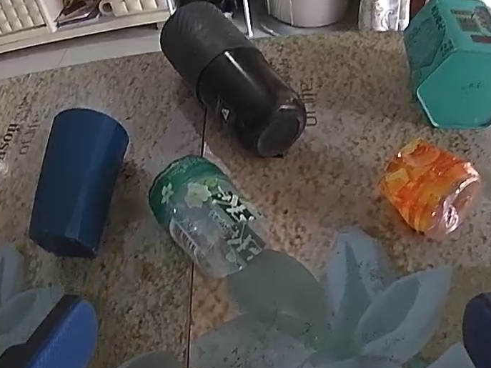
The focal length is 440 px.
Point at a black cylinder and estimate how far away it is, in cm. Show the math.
Position in the image: (208, 51)
Edge pixels: (203, 105), (261, 54)
Apparent size = sqrt((261 - 203)**2 + (105 - 54)**2) = 77 px
Actual size ~ 7.0 cm
Depth = focal length * actual size / apparent size = 440 * 7.0 / 77 = 40.0 cm
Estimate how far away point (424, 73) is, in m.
0.37
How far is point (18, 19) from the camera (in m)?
1.75
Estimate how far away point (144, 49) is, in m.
1.78
